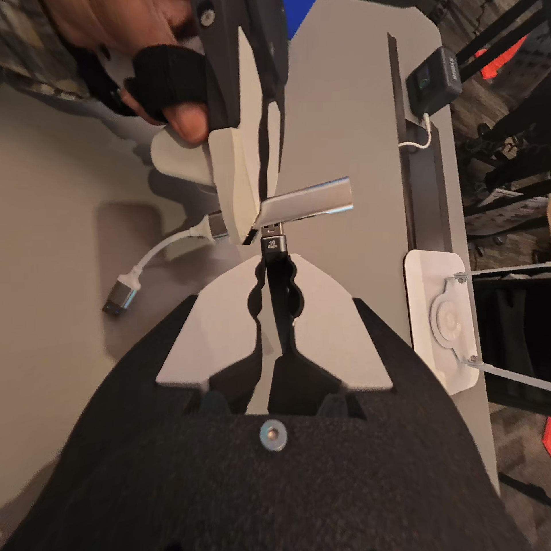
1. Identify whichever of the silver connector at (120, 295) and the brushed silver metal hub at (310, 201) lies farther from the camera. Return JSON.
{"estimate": "silver connector"}
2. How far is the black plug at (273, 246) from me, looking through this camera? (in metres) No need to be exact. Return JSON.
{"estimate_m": 0.13}
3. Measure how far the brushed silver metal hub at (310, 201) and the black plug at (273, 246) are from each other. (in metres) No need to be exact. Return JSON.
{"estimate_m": 0.03}
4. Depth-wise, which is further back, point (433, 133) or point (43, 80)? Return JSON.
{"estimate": "point (433, 133)"}
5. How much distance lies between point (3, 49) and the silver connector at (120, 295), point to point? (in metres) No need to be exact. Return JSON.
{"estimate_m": 0.15}
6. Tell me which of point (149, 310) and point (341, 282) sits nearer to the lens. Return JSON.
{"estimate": "point (149, 310)"}
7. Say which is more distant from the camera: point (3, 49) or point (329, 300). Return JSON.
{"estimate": "point (3, 49)"}
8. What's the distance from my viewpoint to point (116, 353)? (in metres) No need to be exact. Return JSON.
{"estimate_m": 0.18}
